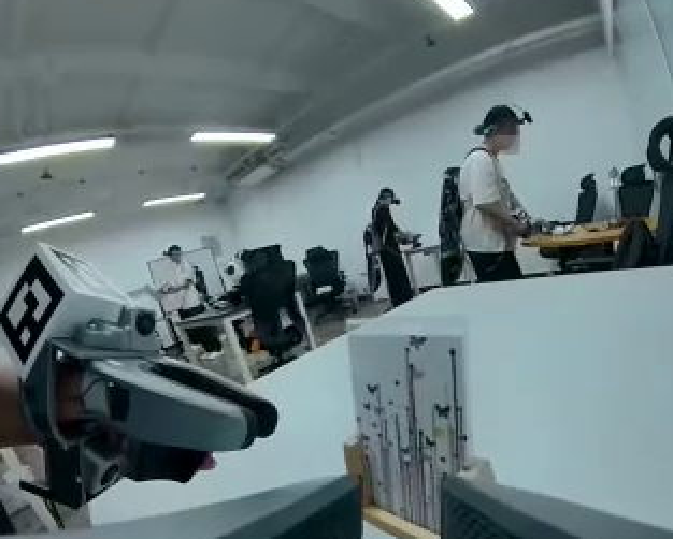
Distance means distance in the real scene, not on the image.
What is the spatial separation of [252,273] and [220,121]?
3.94 meters

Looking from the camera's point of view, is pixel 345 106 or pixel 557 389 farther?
pixel 345 106

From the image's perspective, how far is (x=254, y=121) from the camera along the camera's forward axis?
5672mm

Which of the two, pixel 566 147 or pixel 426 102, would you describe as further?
pixel 426 102

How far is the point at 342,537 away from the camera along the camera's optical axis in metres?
0.08

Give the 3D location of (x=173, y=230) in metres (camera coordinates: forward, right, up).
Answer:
(6.855, -3.456, 0.870)

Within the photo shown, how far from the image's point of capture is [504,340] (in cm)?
45.5

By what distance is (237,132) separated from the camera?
4.53 meters

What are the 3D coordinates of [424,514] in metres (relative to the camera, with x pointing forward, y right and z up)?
(0.159, 0.049, -0.150)

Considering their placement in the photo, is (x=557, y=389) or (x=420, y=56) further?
(x=420, y=56)

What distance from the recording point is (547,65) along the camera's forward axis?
10.139 feet

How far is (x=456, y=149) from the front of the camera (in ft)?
13.42

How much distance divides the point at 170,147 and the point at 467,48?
193.27 inches

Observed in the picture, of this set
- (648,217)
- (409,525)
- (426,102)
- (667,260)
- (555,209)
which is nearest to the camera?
(409,525)

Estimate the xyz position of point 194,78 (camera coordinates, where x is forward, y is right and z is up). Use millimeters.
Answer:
(4098, -1933, 2542)

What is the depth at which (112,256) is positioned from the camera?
607.0 centimetres

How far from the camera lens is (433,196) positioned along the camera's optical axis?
4.45 m

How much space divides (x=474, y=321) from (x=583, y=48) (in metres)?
4.23

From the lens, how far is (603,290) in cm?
51.9

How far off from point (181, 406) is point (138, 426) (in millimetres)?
28

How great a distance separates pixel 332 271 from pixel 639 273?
189.72 inches

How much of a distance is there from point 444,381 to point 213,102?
5.64m

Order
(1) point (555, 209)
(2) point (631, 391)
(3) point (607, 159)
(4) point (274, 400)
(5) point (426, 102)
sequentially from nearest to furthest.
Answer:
(2) point (631, 391)
(4) point (274, 400)
(3) point (607, 159)
(1) point (555, 209)
(5) point (426, 102)
